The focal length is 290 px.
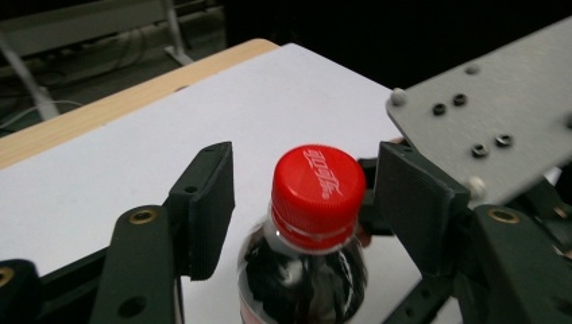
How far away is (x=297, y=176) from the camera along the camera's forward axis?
0.320 ft

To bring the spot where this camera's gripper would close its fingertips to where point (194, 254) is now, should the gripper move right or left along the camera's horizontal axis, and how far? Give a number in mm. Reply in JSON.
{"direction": "left", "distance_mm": 33}

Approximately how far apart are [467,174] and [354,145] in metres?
0.332

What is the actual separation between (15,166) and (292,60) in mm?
450

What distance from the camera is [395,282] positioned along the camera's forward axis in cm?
28.8

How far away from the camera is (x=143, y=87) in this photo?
0.522 m

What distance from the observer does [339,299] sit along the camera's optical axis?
0.379 feet

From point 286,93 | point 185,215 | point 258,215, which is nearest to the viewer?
point 185,215

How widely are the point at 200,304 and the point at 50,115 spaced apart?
1.530 metres

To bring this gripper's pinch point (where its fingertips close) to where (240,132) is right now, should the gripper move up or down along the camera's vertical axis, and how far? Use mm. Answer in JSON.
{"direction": "up", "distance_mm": 44}

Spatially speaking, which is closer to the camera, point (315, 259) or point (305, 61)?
point (315, 259)

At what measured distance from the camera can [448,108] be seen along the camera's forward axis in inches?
3.92

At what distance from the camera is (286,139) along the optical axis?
16.36 inches

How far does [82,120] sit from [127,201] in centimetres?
20.9

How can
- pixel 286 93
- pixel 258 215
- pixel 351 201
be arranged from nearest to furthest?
pixel 351 201 < pixel 258 215 < pixel 286 93

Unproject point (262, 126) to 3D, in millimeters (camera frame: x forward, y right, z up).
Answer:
(434, -35, 53)

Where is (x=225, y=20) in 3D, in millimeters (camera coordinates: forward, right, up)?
(1397, -288, 676)

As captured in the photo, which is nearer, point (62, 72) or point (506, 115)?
point (506, 115)

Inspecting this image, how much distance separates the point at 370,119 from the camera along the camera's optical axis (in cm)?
45.4

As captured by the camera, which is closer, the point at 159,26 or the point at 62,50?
the point at 62,50

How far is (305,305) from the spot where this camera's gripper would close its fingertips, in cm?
5.3

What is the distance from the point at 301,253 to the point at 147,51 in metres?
2.043

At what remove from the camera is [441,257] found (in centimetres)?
7.4

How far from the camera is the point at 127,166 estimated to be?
1.216ft

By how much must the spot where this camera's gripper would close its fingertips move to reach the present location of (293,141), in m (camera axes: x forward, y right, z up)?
(0.303, 0.000, 0.032)

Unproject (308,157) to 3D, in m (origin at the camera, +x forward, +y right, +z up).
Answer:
(0.104, 0.008, 0.002)

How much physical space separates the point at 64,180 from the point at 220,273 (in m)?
0.232
